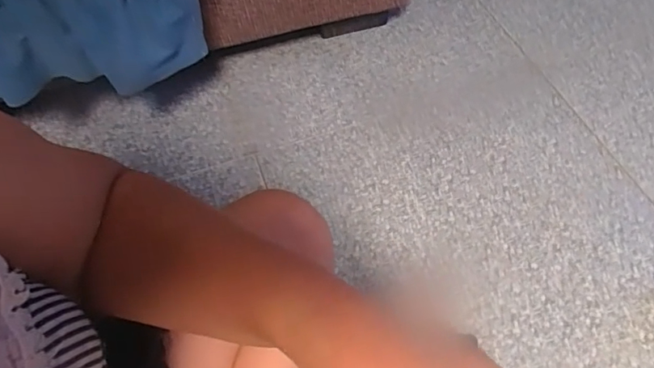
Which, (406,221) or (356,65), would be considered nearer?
(406,221)

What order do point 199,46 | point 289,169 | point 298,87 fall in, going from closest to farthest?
point 199,46
point 289,169
point 298,87

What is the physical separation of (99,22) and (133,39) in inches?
1.74

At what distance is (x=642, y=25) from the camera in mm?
993

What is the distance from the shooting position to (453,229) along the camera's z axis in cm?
72.5

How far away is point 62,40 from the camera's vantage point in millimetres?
634

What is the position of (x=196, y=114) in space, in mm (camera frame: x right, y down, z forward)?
(-243, -131, 878)

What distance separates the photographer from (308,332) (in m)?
0.221

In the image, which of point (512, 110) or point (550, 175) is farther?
point (512, 110)

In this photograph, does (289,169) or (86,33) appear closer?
(86,33)

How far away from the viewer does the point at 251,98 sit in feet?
2.968

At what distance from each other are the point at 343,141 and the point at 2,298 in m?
0.642

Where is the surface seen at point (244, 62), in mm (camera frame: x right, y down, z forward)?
(-167, -249, 948)

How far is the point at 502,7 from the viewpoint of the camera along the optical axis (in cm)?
103.1

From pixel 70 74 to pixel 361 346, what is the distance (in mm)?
648

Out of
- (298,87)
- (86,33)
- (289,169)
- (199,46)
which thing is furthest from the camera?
(298,87)

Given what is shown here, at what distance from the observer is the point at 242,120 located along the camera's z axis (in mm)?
871

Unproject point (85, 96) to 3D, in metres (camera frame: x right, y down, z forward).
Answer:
(-0.446, -0.163, 0.888)

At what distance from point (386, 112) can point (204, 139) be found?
1.133 feet

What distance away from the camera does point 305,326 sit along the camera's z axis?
223 millimetres

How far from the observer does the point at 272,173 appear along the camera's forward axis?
802 mm

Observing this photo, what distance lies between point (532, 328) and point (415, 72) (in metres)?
0.549

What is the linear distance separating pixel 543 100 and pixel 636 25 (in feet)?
1.212
